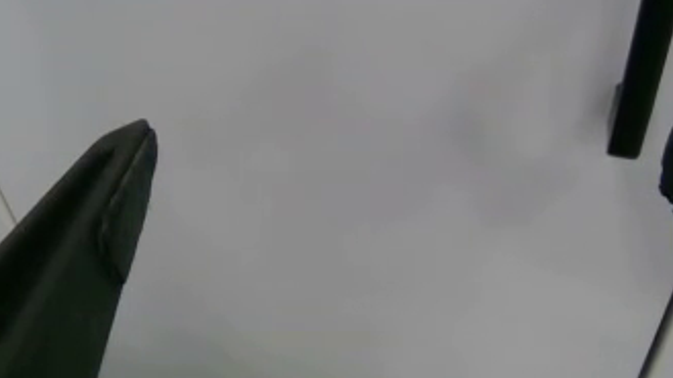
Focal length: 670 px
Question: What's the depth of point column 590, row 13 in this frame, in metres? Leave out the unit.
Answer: 0.199

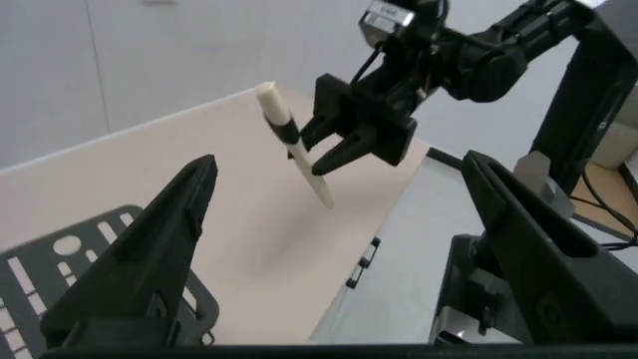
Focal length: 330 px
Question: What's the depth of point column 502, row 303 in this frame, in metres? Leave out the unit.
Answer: 0.466

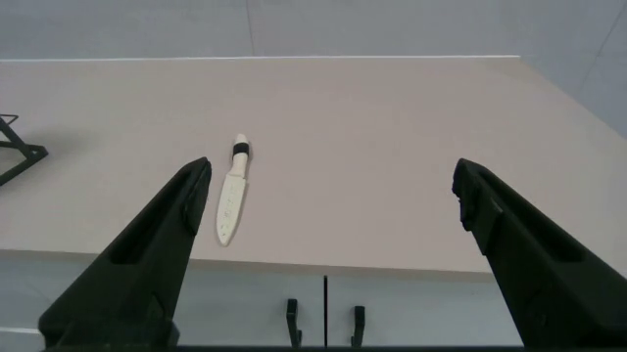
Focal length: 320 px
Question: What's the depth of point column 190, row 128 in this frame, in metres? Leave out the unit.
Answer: 0.468

